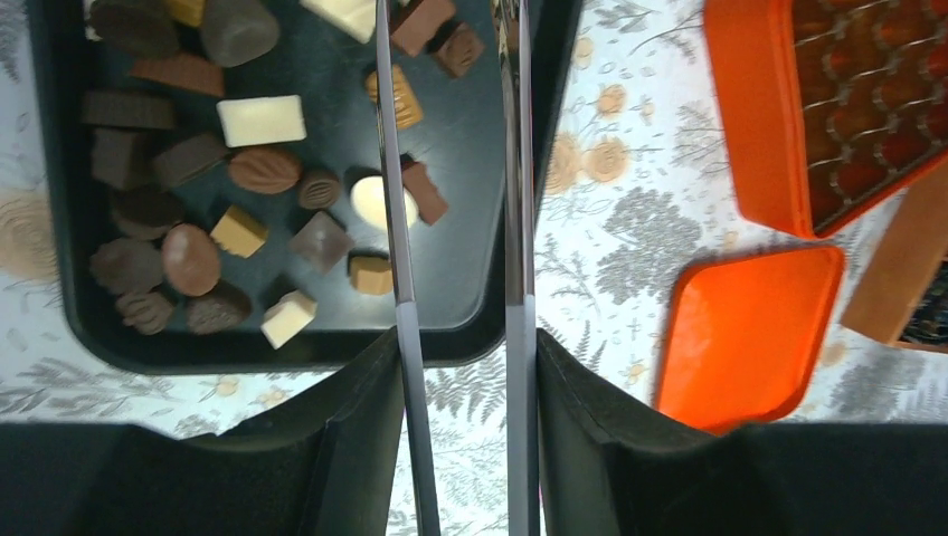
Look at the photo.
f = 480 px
- Which of the gripper's sides, right or left, faces away from the orange lid seen at (x=751, y=306) from the wrist camera's view?
- Left
- A tight bounding box around the long metal tweezers seen at (x=406, y=312) must grow to also include the orange lid seen at (x=751, y=306). Which side edge has to be pushed outward, the left or right one?
- Right
- What sign is the black tray seen at (x=318, y=66)'s horizontal offset from centre if leftward counts as positive, negative or positive?
- Positive
